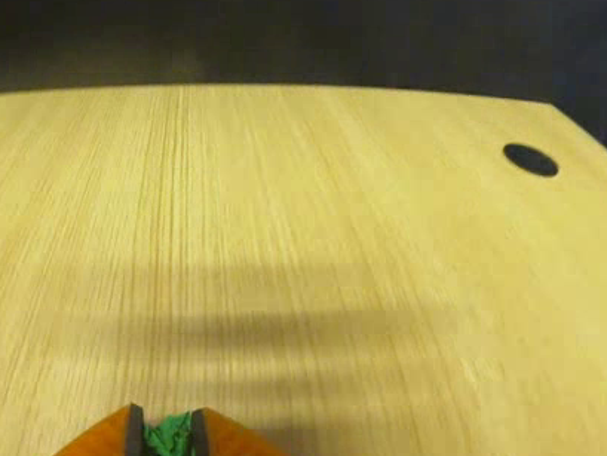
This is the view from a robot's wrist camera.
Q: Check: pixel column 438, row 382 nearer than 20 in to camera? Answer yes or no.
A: yes
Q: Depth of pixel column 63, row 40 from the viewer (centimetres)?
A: 34.9 cm
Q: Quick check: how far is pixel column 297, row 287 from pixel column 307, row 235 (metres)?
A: 0.042 m
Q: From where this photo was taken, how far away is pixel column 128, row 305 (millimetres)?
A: 205 mm
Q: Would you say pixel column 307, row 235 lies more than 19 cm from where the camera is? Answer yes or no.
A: yes
